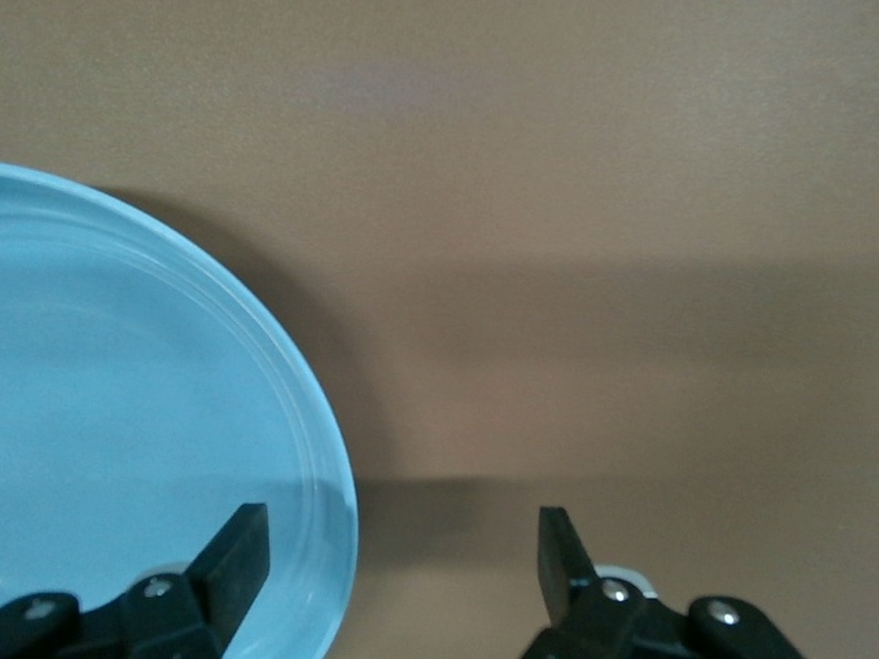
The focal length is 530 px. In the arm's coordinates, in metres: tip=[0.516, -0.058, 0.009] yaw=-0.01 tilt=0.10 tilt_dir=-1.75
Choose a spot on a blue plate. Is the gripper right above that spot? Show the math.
Blue plate: pixel (162, 405)
Spot straight below the gripper: (411, 500)
Gap right in the picture: about -0.076 m
Gap up in the picture: about 0.036 m
Picture right, in the arm's axes = (cos(yaw), sin(yaw)) = (cos(-0.01), sin(-0.01)) = (1.000, -0.010)
Picture up, in the arm's axes = (-sin(yaw), cos(yaw)) = (0.010, 1.000)
Move = gap right * picture right + gap up * picture up = -0.076 * (1.000, -0.010) + 0.036 * (0.010, 1.000) = (-0.076, 0.037) m
Goal = tip + move = (0.516, -0.058) + (-0.076, 0.037) = (0.440, -0.021) m
Length of the move = sqrt((-0.076)^2 + 0.037^2) = 0.085 m
Lined up (within 0.02 m)? 0.085 >= 0.02, so no
